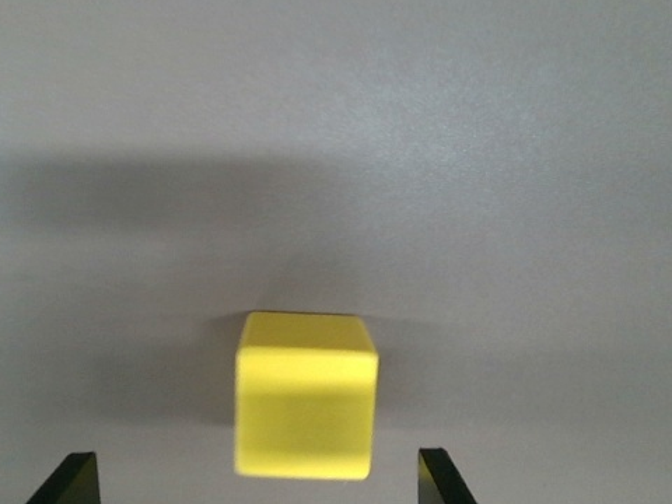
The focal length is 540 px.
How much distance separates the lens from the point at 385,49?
0.22 meters

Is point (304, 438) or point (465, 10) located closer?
point (304, 438)

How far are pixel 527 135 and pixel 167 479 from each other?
218 mm

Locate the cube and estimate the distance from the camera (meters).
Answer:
(307,395), 0.191 meters

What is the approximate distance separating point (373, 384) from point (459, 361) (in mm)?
66

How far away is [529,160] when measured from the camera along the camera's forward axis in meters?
0.23

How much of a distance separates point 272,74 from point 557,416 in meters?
0.20

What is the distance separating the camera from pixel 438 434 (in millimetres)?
248

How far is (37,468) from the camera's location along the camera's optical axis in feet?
0.77

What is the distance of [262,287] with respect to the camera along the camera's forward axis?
23.1 centimetres

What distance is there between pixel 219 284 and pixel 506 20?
0.520ft

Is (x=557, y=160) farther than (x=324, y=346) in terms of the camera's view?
Yes

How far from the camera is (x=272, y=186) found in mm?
224

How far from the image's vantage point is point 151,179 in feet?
0.72

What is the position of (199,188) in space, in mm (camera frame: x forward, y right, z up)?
(222, -57, 26)

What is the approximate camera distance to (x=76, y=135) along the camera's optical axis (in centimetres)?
21.4

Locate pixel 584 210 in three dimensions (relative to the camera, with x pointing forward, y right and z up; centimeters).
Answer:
(23.6, 10.4, 1.7)
